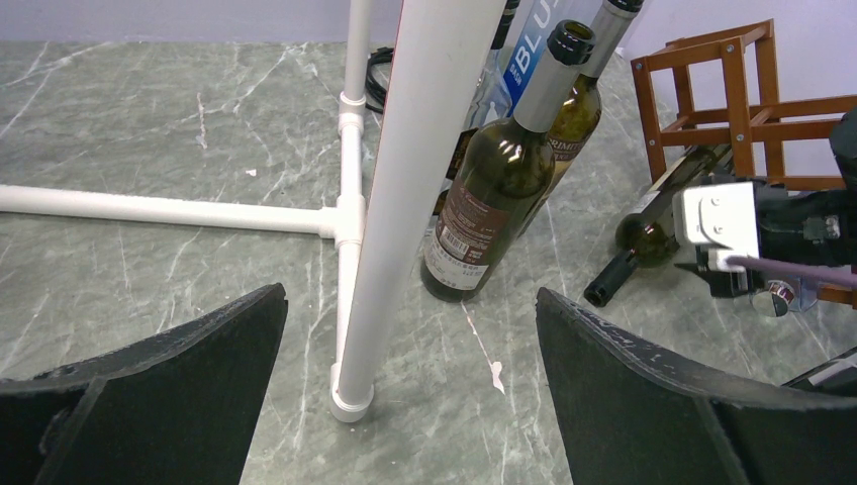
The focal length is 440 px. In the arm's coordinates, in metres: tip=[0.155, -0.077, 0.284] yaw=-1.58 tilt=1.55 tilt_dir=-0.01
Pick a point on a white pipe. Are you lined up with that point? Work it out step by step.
White pipe: at (448, 27)
Spot straight below the gripper: (341, 463)
Gap right in the image ~ -0.008 m (measured parallel to the ground, though from here the point appears right of the landing spot)
Gap up in the image ~ 0.028 m
Image right, in the arm's axes = (cos(yaw), sin(yaw)) = (cos(-1.58), sin(-1.58)) = (-0.009, -1.000)
Image up, in the arm's axes = (-sin(yaw), cos(yaw)) = (1.000, -0.009)
Move = gap right * image right + gap up * image up = -0.008 * (-0.009, -1.000) + 0.028 * (1.000, -0.009) = (0.028, 0.008) m
New position = tip + move = (0.155, -0.077) + (0.028, 0.008) = (0.183, -0.069) m
Length of the move = sqrt(0.028**2 + 0.008**2) = 0.029 m
Lined up (within 0.02 m)? 0.029 >= 0.02, so no
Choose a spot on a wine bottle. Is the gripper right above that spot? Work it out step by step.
Wine bottle: at (501, 182)
Spot straight below the gripper: (341, 463)
Gap right in the image ~ 0.082 m
Gap up in the image ~ 0.164 m
Image right, in the arm's axes = (cos(yaw), sin(yaw)) = (cos(-1.58), sin(-1.58)) = (-0.009, -1.000)
Image up, in the arm's axes = (-sin(yaw), cos(yaw)) = (1.000, -0.009)
Move = gap right * image right + gap up * image up = 0.082 * (-0.009, -1.000) + 0.164 * (1.000, -0.009) = (0.163, -0.083) m
New position = tip + move = (0.155, -0.077) + (0.163, -0.083) = (0.318, -0.160) m
Length of the move = sqrt(0.163**2 + (-0.083)**2) = 0.183 m
Lined up (within 0.02 m)? 0.183 >= 0.02, so no
